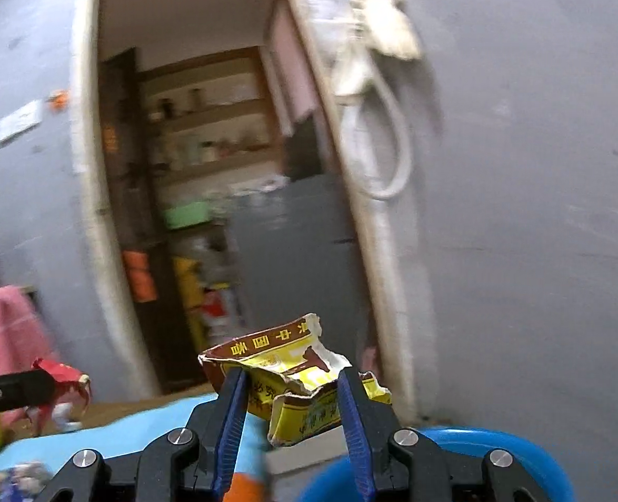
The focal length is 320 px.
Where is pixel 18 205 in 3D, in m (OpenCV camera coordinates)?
(-0.788, -0.160, 0.617)

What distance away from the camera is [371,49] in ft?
2.21

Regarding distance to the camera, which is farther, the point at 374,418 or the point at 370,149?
the point at 370,149

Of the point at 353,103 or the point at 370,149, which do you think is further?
the point at 370,149

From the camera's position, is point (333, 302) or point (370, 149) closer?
point (370, 149)

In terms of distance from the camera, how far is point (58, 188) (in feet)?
2.15

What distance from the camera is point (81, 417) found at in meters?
0.31

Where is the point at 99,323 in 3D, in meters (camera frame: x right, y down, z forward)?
(-0.531, 0.172, 0.681)

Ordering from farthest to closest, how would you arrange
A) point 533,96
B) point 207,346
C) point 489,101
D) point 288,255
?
1. point 207,346
2. point 288,255
3. point 489,101
4. point 533,96

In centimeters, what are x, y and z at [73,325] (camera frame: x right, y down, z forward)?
(-60.6, 17.6, 65.9)

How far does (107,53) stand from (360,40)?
1729mm

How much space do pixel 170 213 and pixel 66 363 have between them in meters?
1.25

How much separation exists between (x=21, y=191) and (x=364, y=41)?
97.0cm

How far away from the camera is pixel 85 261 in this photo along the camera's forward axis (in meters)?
0.68

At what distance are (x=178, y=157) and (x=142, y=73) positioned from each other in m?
0.71

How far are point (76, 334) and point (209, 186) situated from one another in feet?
4.90

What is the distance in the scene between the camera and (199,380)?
4.941ft

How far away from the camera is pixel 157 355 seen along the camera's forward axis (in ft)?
2.81

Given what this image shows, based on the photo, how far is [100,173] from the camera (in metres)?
0.73

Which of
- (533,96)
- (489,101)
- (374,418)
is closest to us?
(374,418)

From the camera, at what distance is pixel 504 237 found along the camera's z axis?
54.2 centimetres

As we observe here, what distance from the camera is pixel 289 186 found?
3.848ft

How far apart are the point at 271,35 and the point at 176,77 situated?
71.6 cm
